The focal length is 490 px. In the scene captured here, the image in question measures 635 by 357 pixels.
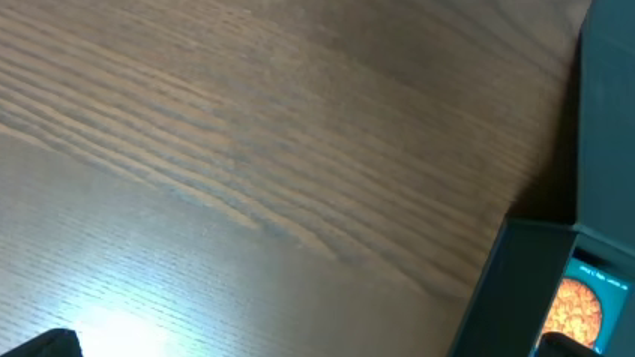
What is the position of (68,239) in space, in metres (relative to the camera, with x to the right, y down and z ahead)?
(-0.176, 0.043, 0.336)

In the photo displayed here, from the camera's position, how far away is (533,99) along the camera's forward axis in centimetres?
38.9

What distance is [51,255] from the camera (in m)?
0.33

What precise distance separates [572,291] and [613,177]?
0.11 m

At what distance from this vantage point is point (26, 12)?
0.33 m

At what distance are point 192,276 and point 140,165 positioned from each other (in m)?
0.09

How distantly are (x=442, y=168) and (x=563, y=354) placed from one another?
11.84 inches

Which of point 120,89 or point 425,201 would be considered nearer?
point 120,89

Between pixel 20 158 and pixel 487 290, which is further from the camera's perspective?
pixel 487 290

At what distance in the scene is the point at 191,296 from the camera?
34.9 centimetres

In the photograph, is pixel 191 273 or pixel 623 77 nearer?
pixel 191 273

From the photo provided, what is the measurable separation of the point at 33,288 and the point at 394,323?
0.860 feet

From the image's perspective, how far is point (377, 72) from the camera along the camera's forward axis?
1.213 feet

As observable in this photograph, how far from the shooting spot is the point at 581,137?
1.129 ft

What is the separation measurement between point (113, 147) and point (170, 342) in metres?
0.15

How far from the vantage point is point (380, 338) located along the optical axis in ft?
1.22

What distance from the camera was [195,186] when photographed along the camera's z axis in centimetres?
35.0

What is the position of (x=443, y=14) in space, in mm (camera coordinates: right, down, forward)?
(96, -126, 378)

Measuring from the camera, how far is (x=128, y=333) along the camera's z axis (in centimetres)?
34.2

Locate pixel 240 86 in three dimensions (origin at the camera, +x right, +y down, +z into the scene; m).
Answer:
(-0.056, -0.067, 0.354)

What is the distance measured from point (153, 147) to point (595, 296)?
363mm
